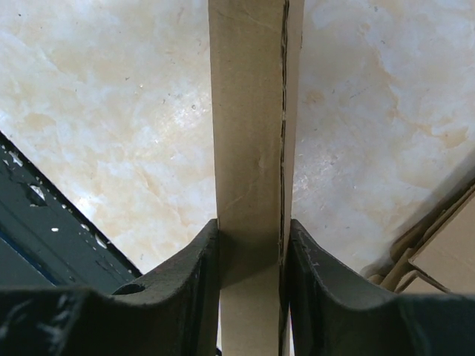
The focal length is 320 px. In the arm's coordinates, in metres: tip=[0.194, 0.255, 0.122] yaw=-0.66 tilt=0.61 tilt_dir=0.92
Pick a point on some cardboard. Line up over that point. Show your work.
Cardboard: pixel (254, 25)
Spot straight below the gripper: (256, 224)
Offset right in the picture ~ 0.000 m
Offset up in the picture ~ 0.080 m
Picture right, in the arm's axes = (cos(yaw), sin(yaw)) = (cos(-0.66), sin(-0.66)) = (0.790, -0.613)
Picture up, in the arm's axes = (-sin(yaw), cos(yaw)) = (0.613, 0.790)
Move = offset right * picture right + offset up * picture up = 0.000 * (0.790, -0.613) + 0.080 * (0.613, 0.790) = (0.049, 0.063) m
Goal = tip + move = (0.194, 0.255) + (0.049, 0.063) = (0.243, 0.318) m
Length of the move = sqrt(0.049**2 + 0.063**2) = 0.080 m
Lined up to begin with (within 0.02 m)? 0.080 >= 0.02, so no
